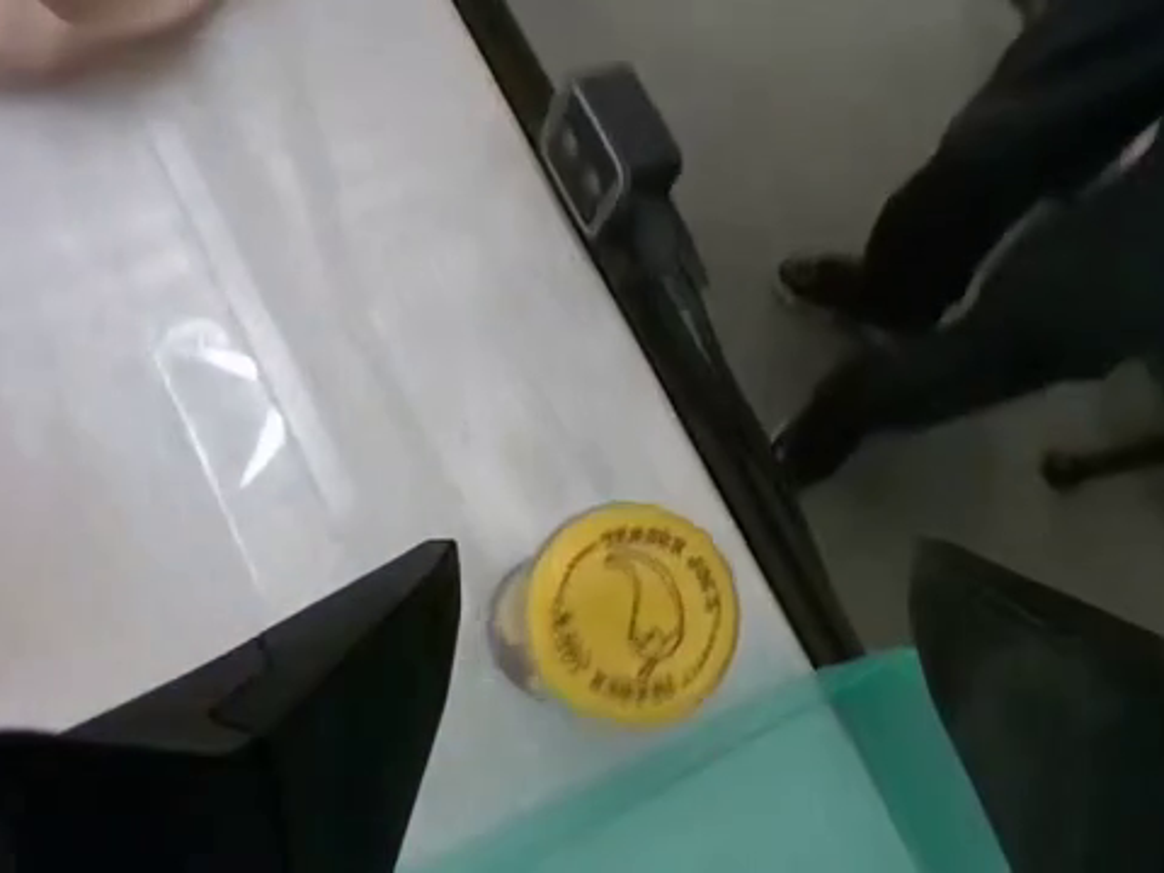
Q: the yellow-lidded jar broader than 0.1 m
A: No
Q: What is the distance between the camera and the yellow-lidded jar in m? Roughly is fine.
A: 0.17 m
